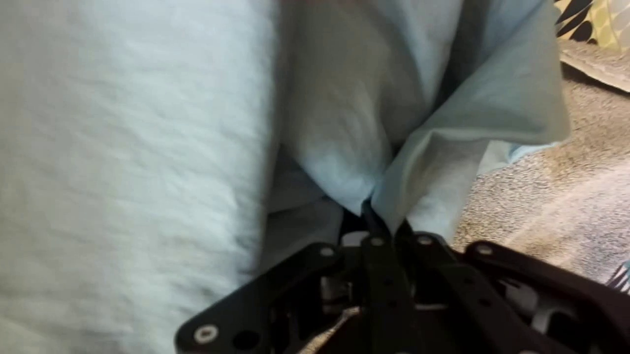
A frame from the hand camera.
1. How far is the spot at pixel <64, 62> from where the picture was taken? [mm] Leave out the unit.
99
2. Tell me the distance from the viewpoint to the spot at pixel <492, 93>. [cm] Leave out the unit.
14.6
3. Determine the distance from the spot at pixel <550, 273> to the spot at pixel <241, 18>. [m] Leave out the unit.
0.117
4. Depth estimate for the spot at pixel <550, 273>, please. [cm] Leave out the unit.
10.7
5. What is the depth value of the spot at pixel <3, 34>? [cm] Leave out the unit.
9.2
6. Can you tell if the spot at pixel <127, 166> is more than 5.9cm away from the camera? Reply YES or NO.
YES
